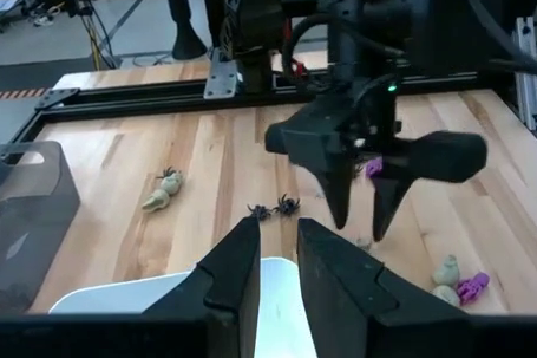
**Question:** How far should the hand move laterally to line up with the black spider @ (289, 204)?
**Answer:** Right by 0.041 m.

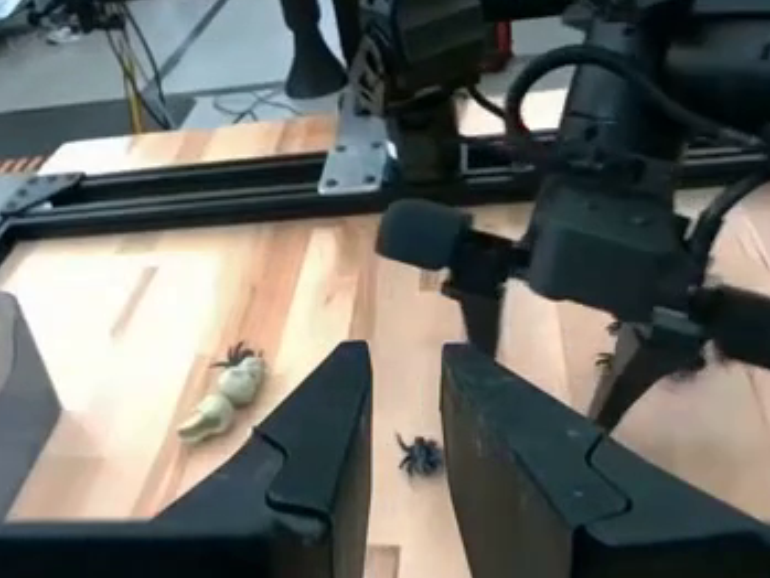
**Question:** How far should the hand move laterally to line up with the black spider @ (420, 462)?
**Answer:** Right by 0.030 m.

